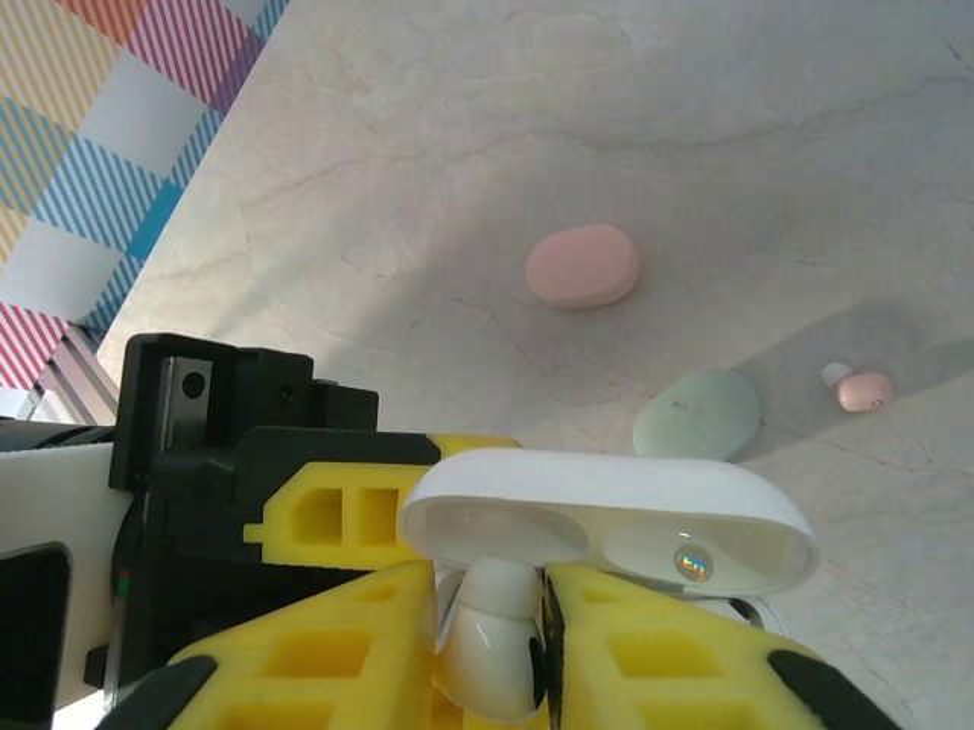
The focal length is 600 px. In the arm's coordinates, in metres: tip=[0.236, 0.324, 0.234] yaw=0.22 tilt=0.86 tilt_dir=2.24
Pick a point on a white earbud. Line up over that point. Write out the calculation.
White earbud: pixel (495, 647)
Going straight down, the gripper lands at: (489, 592)
Gap right in the image ≈ 0.002 m
Gap up in the image ≈ -0.008 m
Image right, in the arm's axes = (cos(yaw), sin(yaw)) = (cos(0.22), sin(0.22)) = (0.976, 0.218)
Image up, in the arm's axes = (-sin(yaw), cos(yaw)) = (-0.218, 0.976)
Move = gap right × image right + gap up × image up = 0.002 × (0.976, 0.218) + (-0.008) × (-0.218, 0.976) = (0.004, -0.007) m
Target = tip + move = (0.236, 0.324) + (0.004, -0.007) = (0.240, 0.317) m
Distance to move = √(0.004² + (-0.007)²) = 0.008 m
Lined up before moving (within 0.02 m)? 0.008 < 0.02, so yes
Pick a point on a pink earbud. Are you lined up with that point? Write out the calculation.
Pink earbud: pixel (863, 391)
Going straight down, the gripper lands at: (489, 592)
Gap right in the image ≈ 0.076 m
Gap up in the image ≈ 0.070 m
Image right, in the arm's axes = (cos(yaw), sin(yaw)) = (cos(0.22), sin(0.22)) = (0.976, 0.218)
Image up, in the arm's axes = (-sin(yaw), cos(yaw)) = (-0.218, 0.976)
Move = gap right × image right + gap up × image up = 0.076 × (0.976, 0.218) + 0.070 × (-0.218, 0.976) = (0.059, 0.085) m
Target = tip + move = (0.236, 0.324) + (0.059, 0.085) = (0.295, 0.409) m
Distance to move = √(0.059² + 0.085²) = 0.103 m
Lined up (within 0.02 m)? 0.103 ≥ 0.02, so no
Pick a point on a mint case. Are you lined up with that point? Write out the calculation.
Mint case: pixel (697, 414)
Going straight down, the gripper lands at: (489, 592)
Gap right in the image ≈ 0.009 m
Gap up in the image ≈ 0.065 m
Image right, in the arm's axes = (cos(yaw), sin(yaw)) = (cos(0.22), sin(0.22)) = (0.976, 0.218)
Image up, in the arm's axes = (-sin(yaw), cos(yaw)) = (-0.218, 0.976)
Move = gap right × image right + gap up × image up = 0.009 × (0.976, 0.218) + 0.065 × (-0.218, 0.976) = (-0.005, 0.065) m
Target = tip + move = (0.236, 0.324) + (-0.005, 0.065) = (0.231, 0.389) m
Distance to move = √((-0.005)² + 0.065²) = 0.065 m
Lined up (within 0.02 m)? 0.065 ≥ 0.02, so no
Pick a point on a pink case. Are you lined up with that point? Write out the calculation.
Pink case: pixel (582, 266)
Going straight down, the gripper lands at: (489, 592)
Gap right in the image ≈ -0.040 m, ignoring height (the point only appears right of the landing spot because of the viewpoint)
Gap up in the image ≈ 0.150 m
Image right, in the arm's axes = (cos(yaw), sin(yaw)) = (cos(0.22), sin(0.22)) = (0.976, 0.218)
Image up, in the arm's axes = (-sin(yaw), cos(yaw)) = (-0.218, 0.976)
Move = gap right × image right + gap up × image up = -0.040 × (0.976, 0.218) + 0.150 × (-0.218, 0.976) = (-0.072, 0.138) m
Target = tip + move = (0.236, 0.324) + (-0.072, 0.138) = (0.164, 0.462) m
Distance to move = √((-0.072)² + 0.138²) = 0.156 m
Lined up (within 0.02 m)? 0.156 ≥ 0.02, so no
